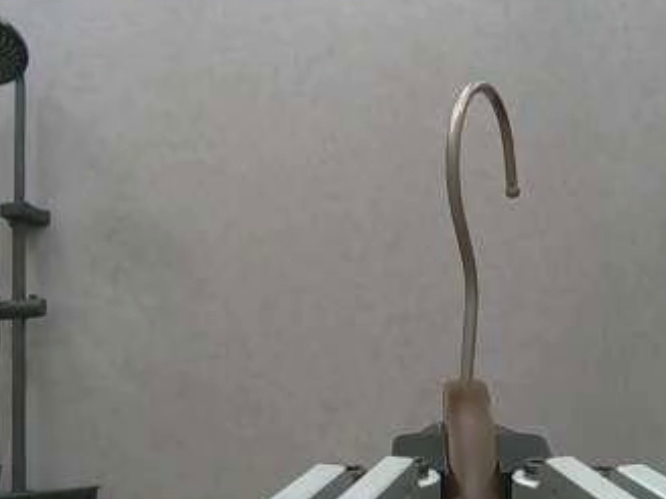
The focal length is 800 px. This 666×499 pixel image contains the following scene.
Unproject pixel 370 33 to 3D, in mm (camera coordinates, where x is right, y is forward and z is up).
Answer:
(84, 1751, 473)

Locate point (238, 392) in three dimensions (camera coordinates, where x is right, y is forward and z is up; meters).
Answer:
(-0.184, 1.603, -0.284)

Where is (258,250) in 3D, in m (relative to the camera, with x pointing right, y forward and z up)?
(-0.148, 1.662, -0.002)

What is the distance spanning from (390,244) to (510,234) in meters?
0.251

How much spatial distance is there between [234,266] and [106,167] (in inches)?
13.53

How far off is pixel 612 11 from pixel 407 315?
0.829m

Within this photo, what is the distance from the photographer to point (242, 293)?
5.399 feet

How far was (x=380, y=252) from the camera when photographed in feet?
5.400

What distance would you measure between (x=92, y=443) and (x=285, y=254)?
1.721 ft

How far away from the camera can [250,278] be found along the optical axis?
1.651m

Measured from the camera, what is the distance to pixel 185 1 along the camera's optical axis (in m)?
1.790

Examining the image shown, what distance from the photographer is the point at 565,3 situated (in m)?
1.741

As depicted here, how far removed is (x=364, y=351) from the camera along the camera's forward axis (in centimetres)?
160.5

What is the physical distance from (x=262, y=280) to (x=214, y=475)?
39.4cm

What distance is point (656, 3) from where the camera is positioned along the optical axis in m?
1.729

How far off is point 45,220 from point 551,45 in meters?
1.129

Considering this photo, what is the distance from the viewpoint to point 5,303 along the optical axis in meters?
1.587

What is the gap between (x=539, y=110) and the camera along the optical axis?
5.547 ft
